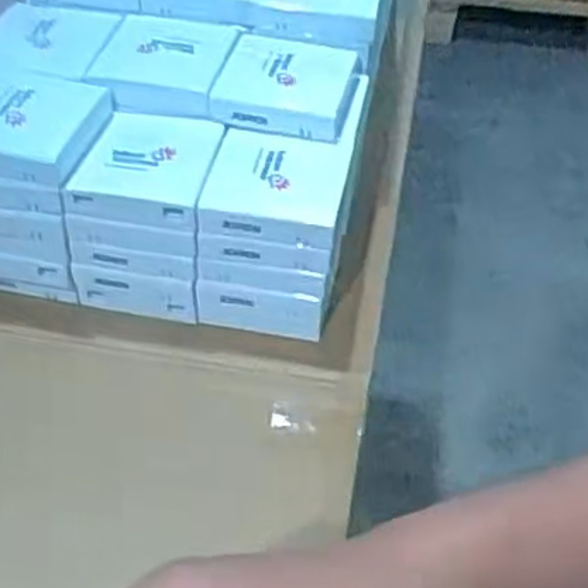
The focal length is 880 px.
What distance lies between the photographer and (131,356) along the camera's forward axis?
1.932 feet

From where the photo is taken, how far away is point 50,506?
0.57 meters

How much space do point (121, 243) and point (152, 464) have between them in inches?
5.71

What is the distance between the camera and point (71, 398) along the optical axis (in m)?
0.58

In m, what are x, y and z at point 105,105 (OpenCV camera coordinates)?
(-0.122, -0.121, 0.572)

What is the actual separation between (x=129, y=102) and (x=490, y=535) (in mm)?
393

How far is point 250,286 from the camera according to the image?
57.4 centimetres

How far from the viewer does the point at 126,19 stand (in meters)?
0.62

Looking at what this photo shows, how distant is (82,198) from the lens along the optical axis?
54.2 centimetres

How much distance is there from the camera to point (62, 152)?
1.753ft

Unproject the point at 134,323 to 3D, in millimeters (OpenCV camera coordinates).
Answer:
(-110, 21, 606)

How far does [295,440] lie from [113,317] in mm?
154

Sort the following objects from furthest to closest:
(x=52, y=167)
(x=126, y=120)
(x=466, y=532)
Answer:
1. (x=126, y=120)
2. (x=52, y=167)
3. (x=466, y=532)

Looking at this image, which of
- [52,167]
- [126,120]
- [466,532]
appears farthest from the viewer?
[126,120]

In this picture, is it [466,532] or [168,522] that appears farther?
[168,522]

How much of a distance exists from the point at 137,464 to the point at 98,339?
0.09 metres

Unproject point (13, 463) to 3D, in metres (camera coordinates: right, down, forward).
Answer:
(-0.186, 0.112, 0.577)

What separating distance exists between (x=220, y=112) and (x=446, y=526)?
0.35 m

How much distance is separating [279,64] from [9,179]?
194 mm

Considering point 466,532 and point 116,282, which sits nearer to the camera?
point 466,532

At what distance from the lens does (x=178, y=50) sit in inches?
23.87

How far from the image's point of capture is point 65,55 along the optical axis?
1.937ft

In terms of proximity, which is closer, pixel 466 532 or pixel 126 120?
pixel 466 532
